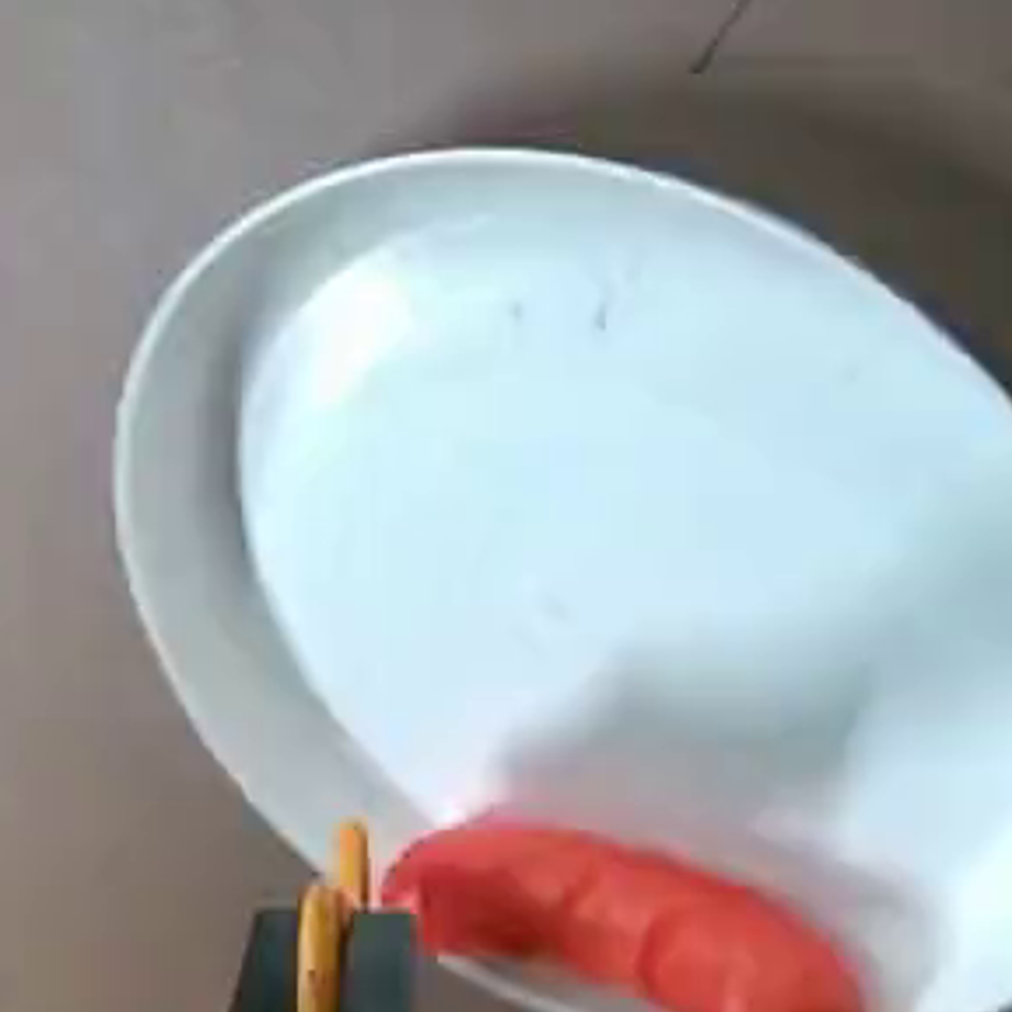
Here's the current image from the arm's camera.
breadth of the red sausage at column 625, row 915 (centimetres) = 2.5
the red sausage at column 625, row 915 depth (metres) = 0.247
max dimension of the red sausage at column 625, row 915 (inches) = 3.6
